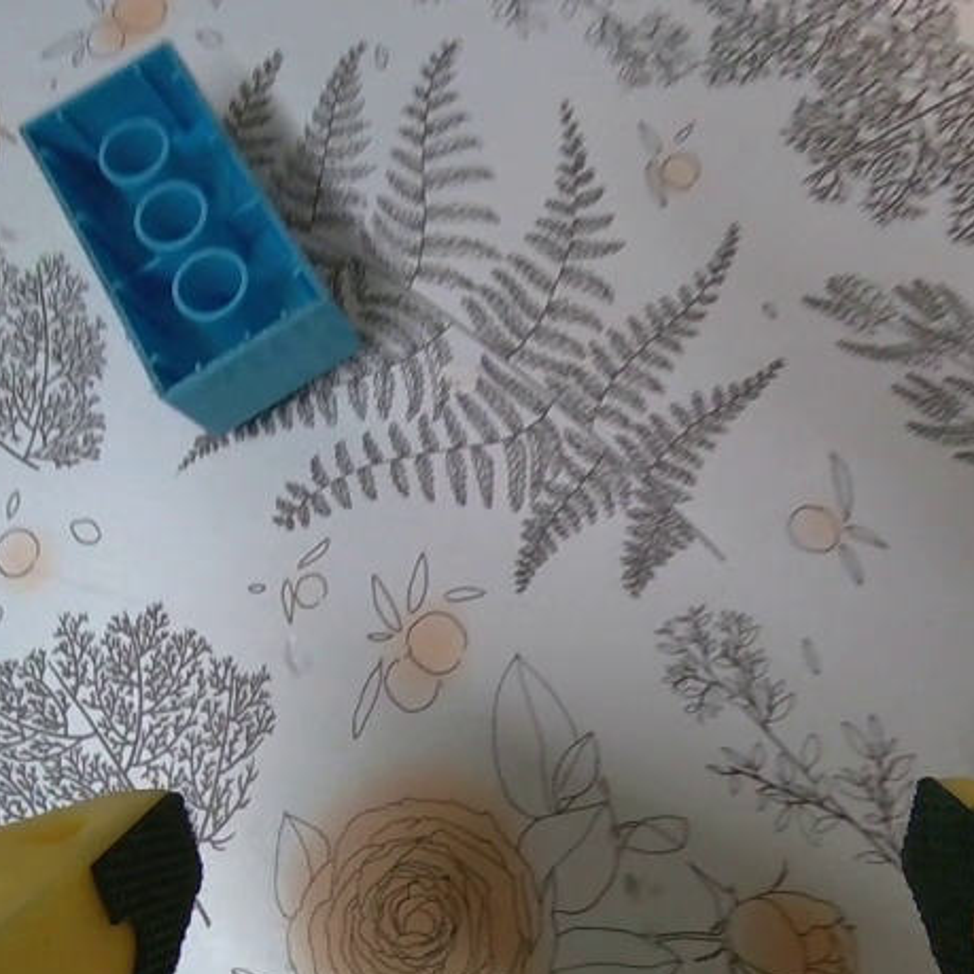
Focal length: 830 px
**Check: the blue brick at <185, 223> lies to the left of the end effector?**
Yes.

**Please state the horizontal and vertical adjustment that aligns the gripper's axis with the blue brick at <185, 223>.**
Left by 6.4 cm, up by 5.6 cm.

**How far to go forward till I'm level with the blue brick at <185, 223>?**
Approximately 8.5 cm.

